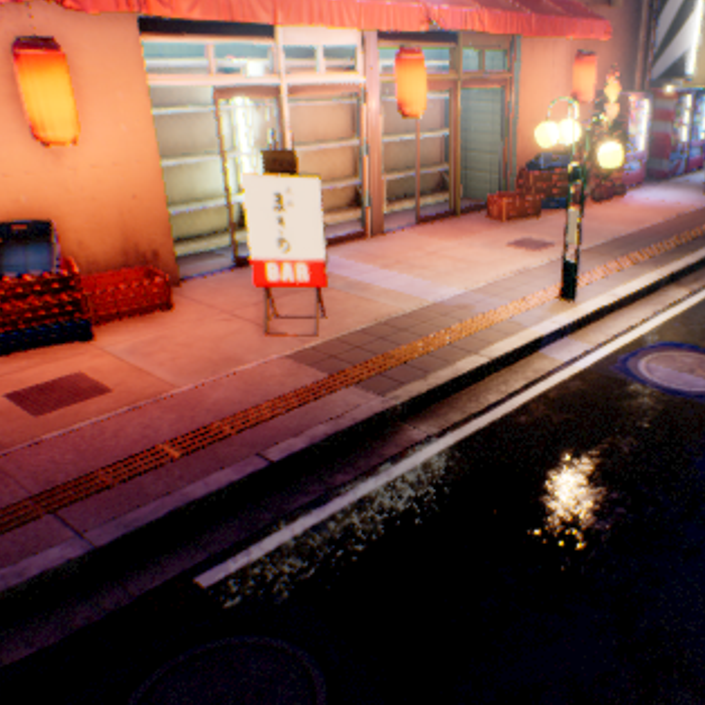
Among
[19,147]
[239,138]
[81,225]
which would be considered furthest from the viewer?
[239,138]

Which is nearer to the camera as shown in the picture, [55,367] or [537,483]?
[537,483]

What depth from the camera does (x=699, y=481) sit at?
5362mm

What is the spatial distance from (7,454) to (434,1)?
8.93m

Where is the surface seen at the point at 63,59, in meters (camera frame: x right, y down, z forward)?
(-2.70, -2.83, 7.85)

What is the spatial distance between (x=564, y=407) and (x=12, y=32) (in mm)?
6694

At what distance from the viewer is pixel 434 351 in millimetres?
7627

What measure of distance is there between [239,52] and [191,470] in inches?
334

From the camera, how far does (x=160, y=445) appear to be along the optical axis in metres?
6.07

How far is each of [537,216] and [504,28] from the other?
3393mm

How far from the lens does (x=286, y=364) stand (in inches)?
294

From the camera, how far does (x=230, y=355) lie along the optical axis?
25.5ft

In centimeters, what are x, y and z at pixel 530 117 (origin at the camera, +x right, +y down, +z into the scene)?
(366, -467, 1427)

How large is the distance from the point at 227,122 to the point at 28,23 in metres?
4.11

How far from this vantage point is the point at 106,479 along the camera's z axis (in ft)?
18.5

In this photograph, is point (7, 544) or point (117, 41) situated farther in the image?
point (117, 41)

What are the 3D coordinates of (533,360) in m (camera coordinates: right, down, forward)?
(2.04, 0.10, 7.75)

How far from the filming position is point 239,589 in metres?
4.69

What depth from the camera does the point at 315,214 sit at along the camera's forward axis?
311 inches

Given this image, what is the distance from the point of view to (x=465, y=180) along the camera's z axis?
1540 centimetres

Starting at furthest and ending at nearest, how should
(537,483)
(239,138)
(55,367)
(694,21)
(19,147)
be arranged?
(694,21) > (239,138) > (19,147) > (55,367) > (537,483)

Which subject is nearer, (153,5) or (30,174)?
(153,5)

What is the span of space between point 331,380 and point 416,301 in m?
2.53
